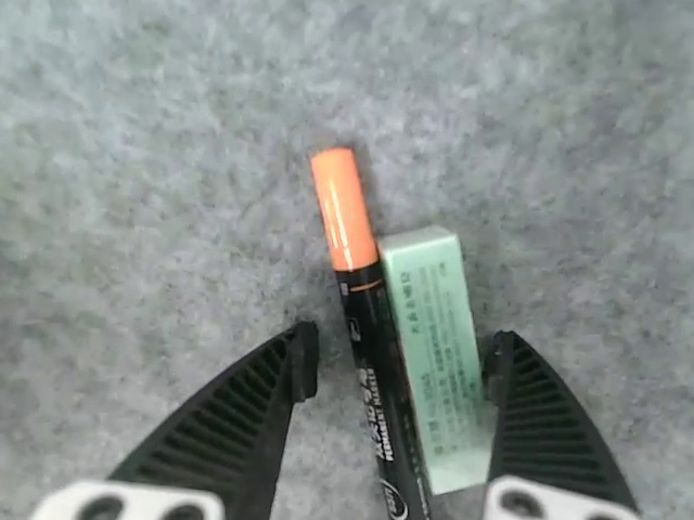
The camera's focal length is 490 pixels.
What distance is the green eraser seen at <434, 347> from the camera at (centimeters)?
Approx. 11.2 centimeters.
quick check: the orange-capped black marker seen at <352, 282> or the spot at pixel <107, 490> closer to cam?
The spot at pixel <107, 490>.
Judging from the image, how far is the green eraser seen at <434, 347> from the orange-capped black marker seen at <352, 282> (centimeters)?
Approx. 2.4 centimeters.
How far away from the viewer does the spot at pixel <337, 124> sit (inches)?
Approx. 4.4 inches.
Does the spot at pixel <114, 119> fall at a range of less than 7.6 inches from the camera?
Yes.
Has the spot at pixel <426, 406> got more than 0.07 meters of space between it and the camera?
Yes.
